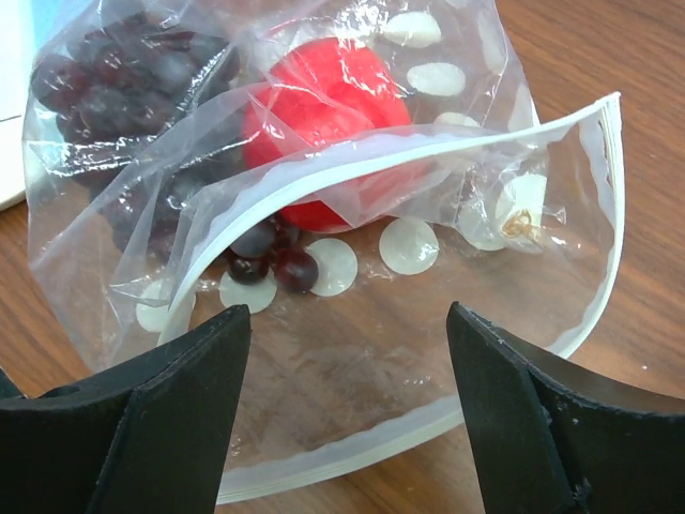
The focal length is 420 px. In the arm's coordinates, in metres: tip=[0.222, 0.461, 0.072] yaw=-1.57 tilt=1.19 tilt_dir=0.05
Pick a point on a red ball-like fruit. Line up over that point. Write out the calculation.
Red ball-like fruit: at (326, 103)
Where the gripper would land: (360, 335)
Gap right in the picture ≈ -0.006 m
Gap up in the picture ≈ 0.076 m
Picture right, in the arm's axes = (cos(yaw), sin(yaw)) = (cos(-1.57), sin(-1.57)) = (0.001, -1.000)
Picture up, in the arm's axes = (-sin(yaw), cos(yaw)) = (1.000, 0.001)
Move = gap right × picture right + gap up × picture up = -0.006 × (0.001, -1.000) + 0.076 × (1.000, 0.001) = (0.076, 0.006) m
New position = tip + move = (0.222, 0.461) + (0.076, 0.006) = (0.298, 0.467) m
Length of the move = √(0.076² + 0.006²) = 0.076 m
Lined up before the move (within 0.02 m)? 0.076 ≥ 0.02, so no
